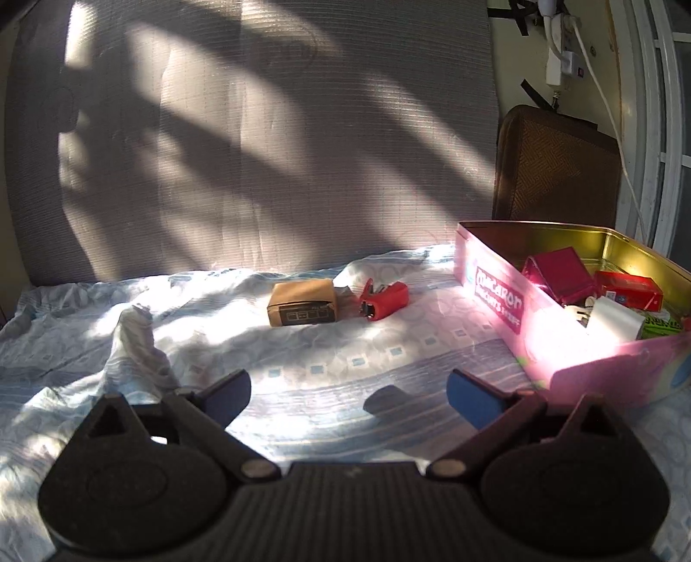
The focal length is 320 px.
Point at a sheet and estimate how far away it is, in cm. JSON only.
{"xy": [134, 346], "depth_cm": 24.5}
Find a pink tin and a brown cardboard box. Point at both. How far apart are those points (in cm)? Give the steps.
Pink tin: pixel (497, 298), depth ≈ 27.8 cm
Brown cardboard box: pixel (301, 301), depth ≈ 29.8 cm
Gap across the image ≈ 18.1 cm
Depth gap = 29.8 − 27.8 = 2.0 cm
Total distance = √(gap across the image² + depth gap²) = √(18.1² + 2.0²) = 18.2 cm
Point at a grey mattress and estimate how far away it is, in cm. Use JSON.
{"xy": [259, 138], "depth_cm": 33.9}
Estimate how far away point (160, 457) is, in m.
0.056
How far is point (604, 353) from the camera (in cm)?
14.3
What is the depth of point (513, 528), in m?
0.040
